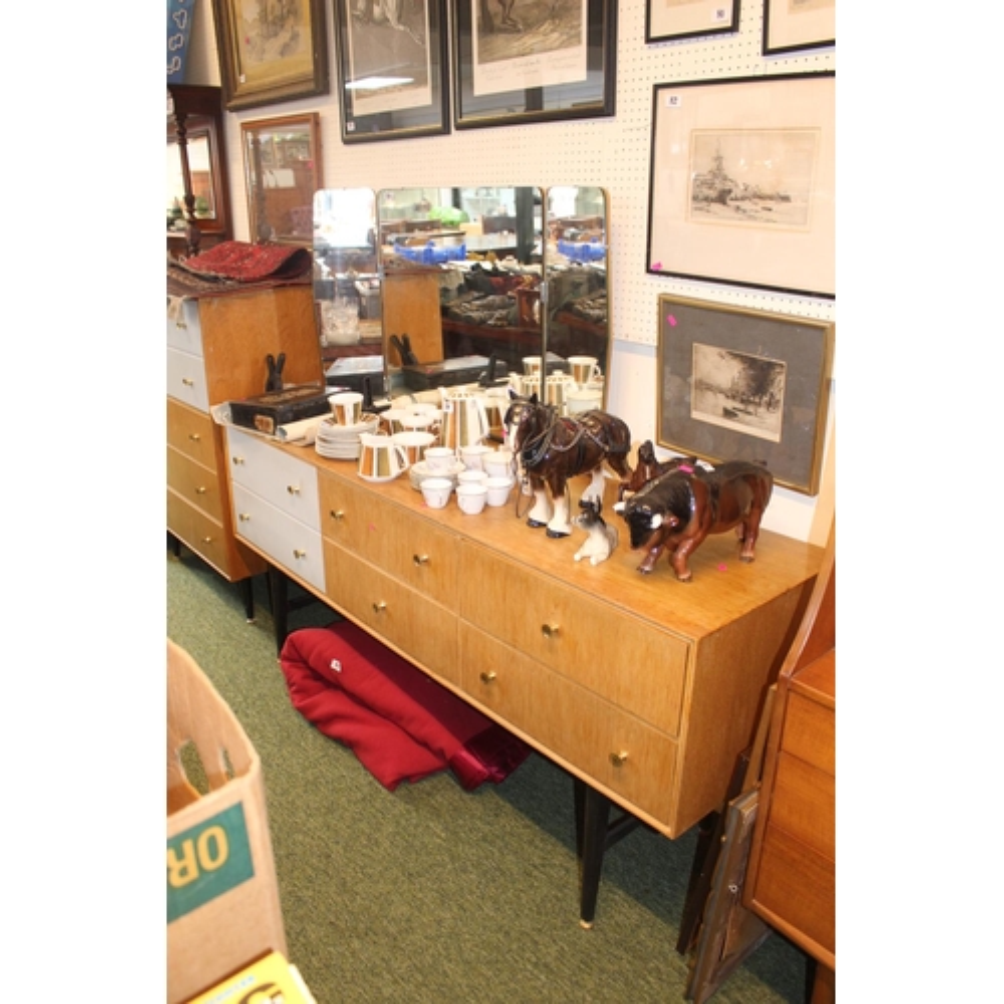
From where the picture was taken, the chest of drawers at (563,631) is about 220.9 centimetres away.
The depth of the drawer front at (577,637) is 218.6 centimetres.
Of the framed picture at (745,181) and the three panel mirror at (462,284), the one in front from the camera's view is the framed picture.
